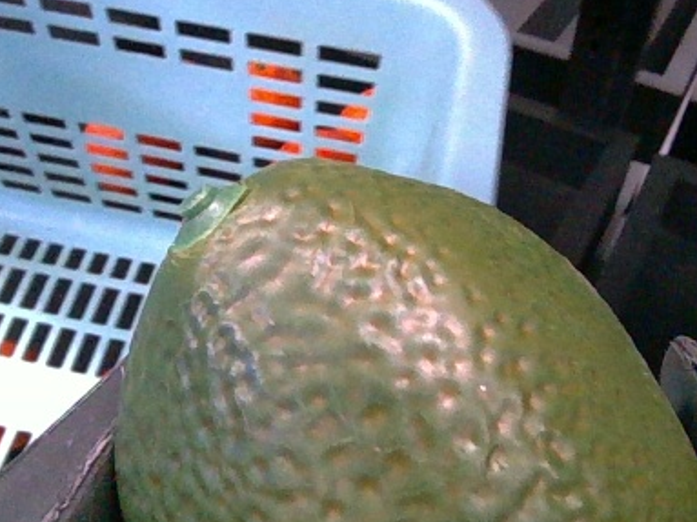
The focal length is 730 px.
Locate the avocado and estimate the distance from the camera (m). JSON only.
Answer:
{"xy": [401, 410], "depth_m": 0.065}

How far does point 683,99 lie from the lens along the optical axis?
726mm

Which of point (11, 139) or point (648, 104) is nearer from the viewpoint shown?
point (11, 139)

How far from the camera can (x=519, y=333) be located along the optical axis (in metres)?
0.069

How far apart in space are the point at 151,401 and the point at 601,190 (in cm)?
64.3

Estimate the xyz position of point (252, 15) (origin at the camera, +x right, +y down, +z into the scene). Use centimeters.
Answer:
(-3.8, -9.7, 28.0)

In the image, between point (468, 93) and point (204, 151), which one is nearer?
point (468, 93)

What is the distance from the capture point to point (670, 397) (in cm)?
9.7

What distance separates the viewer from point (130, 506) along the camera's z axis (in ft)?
0.245

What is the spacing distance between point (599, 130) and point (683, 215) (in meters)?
0.114

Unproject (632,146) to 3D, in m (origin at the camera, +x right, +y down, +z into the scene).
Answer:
(0.276, -0.111, 0.689)

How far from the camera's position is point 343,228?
0.240 ft

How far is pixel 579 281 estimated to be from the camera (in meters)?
0.086

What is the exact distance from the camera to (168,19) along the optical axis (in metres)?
0.289

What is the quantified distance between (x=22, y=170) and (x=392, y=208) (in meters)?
0.381

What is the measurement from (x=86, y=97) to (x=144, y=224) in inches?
3.78

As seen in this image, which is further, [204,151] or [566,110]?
[566,110]

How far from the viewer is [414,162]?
0.311 m
